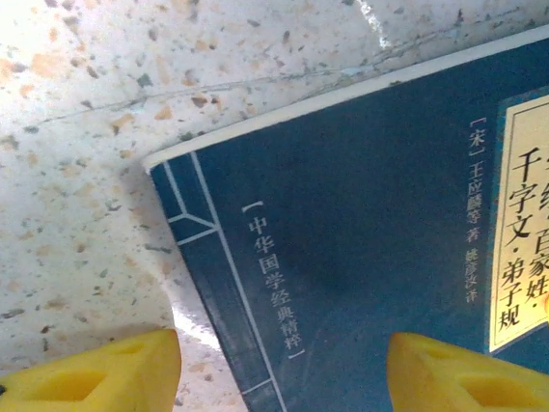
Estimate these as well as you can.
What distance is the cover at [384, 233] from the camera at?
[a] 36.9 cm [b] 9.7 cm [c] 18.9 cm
b
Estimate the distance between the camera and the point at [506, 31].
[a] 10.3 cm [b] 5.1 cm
a
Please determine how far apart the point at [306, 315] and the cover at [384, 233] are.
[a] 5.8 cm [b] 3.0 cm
b
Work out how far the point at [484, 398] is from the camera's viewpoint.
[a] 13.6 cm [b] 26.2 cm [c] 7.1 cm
c
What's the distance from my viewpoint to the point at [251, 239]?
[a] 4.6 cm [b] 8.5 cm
b
